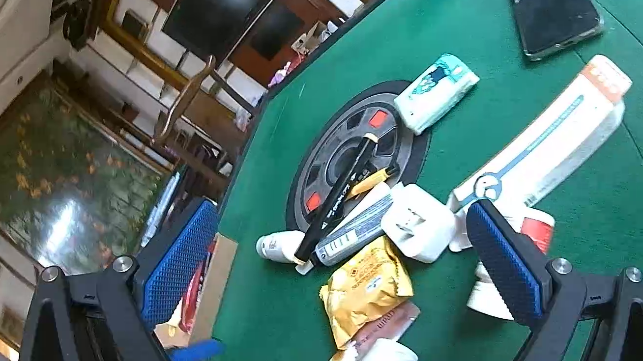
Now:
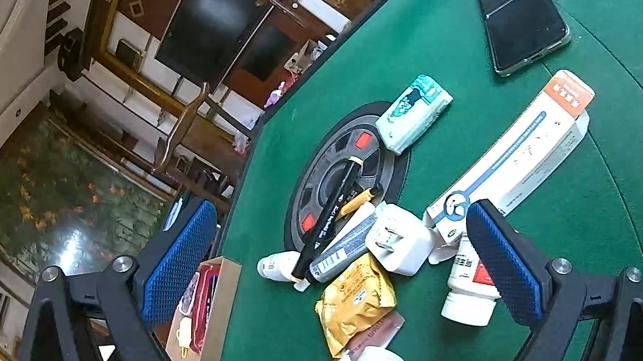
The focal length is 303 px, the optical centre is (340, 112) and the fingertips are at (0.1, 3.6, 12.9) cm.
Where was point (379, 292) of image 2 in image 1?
[396, 279]
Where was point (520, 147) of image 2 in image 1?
[556, 130]
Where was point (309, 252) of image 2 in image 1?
[315, 232]
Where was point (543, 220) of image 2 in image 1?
[576, 208]
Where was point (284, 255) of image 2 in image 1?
[286, 235]
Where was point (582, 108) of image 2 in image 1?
[619, 96]
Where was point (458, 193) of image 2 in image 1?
[490, 174]
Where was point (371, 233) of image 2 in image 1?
[388, 214]
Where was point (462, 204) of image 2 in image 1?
[494, 186]
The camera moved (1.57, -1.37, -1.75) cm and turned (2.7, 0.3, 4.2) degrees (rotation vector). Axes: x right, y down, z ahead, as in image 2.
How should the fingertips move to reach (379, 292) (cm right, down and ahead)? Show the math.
Match in image 1: (396, 279)
Lens distortion: too large to triangulate
Depth by eye: about 17.8 cm
Right of the camera: about 2.6 cm
Down from the camera: about 12.2 cm
Offset = (right, down, depth) - fingertips = (2.6, 12.2, 17.8) - (0.1, 3.6, 12.9) = (2.5, 8.6, 4.9) cm
Between the fingers? no
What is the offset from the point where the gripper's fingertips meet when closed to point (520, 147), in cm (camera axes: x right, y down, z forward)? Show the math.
Match in image 1: (556, 130)
Lens distortion: too large to triangulate
Depth by eye: about 15.9 cm
Right of the camera: about 10.9 cm
Down from the camera: about 2.1 cm
Offset = (right, down, depth) - fingertips = (10.9, 2.1, 15.9) - (0.1, 3.6, 12.9) = (10.8, -1.5, 3.0) cm
Between the fingers? no
